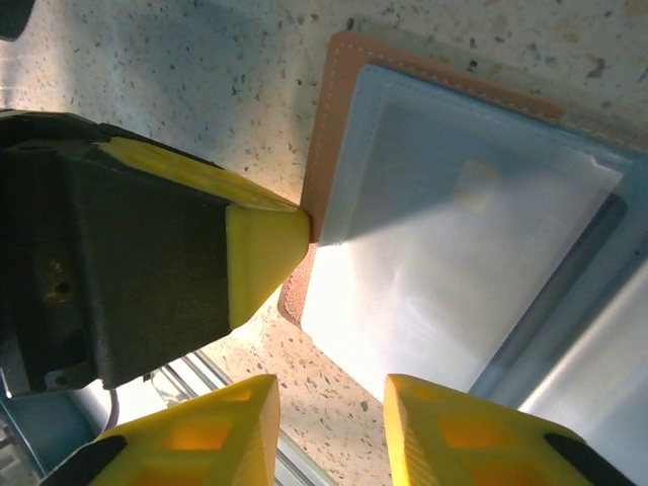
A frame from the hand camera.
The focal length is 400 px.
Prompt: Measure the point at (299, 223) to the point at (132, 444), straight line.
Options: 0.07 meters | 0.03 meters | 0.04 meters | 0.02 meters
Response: 0.07 meters

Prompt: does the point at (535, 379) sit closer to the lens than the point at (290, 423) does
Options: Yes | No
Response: Yes

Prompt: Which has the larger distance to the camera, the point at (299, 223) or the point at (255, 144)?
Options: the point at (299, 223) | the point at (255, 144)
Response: the point at (255, 144)

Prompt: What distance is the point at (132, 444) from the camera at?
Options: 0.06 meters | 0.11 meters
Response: 0.06 meters

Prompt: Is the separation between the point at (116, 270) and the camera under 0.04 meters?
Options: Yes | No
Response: No

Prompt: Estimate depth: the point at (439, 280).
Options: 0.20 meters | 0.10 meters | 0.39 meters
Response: 0.10 meters

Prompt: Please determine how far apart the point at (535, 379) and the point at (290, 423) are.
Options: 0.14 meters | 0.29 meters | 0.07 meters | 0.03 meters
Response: 0.14 meters

